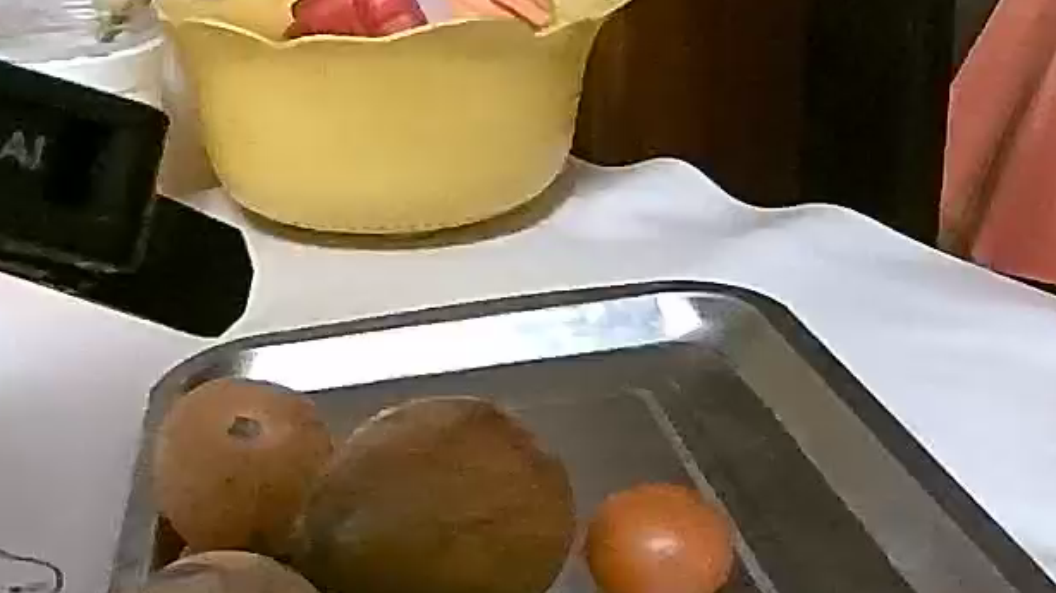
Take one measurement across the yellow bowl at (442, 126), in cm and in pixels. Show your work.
Actual span ~ 16.7 cm
Opposite edges: (200, 121), (579, 96)
Span in the image = sqrt((579 - 200)**2 + (121 - 96)**2) = 380 px
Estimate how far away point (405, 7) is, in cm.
50.1
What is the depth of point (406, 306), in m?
0.488
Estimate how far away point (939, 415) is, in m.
0.414
